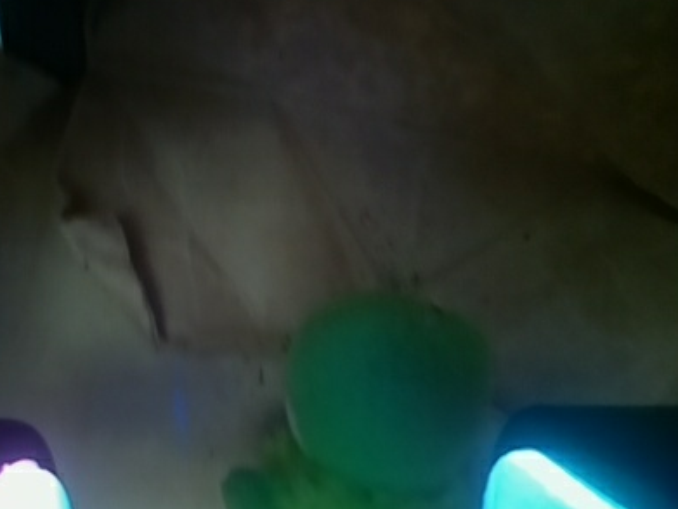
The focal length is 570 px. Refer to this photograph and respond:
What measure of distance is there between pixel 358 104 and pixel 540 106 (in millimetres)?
39

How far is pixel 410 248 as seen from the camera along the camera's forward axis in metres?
0.126

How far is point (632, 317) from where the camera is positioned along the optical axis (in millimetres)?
132

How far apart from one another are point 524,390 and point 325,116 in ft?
0.235

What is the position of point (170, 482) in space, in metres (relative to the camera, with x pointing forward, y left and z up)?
(0.114, 0.034, -0.047)

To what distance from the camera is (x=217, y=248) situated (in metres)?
0.117

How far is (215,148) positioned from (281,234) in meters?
0.023

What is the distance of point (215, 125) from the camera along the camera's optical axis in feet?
0.379

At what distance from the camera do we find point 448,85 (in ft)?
0.403

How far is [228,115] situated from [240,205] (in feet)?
0.061

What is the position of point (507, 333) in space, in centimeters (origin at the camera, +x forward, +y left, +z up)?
(12.8, -3.6, -1.7)

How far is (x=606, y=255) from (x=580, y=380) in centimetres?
2.8

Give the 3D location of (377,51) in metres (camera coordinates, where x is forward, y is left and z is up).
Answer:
(0.119, -0.008, 0.042)

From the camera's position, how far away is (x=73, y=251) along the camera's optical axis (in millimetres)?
114

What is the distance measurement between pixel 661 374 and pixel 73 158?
136 millimetres

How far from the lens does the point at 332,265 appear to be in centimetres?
12.3

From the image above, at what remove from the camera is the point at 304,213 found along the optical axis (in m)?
0.121

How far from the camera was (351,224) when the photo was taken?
0.406 ft
